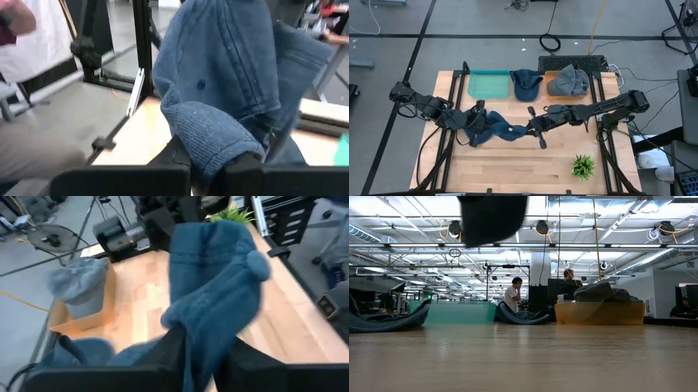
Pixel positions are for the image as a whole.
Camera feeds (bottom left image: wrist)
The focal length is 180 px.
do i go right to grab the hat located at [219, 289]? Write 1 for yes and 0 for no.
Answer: 1
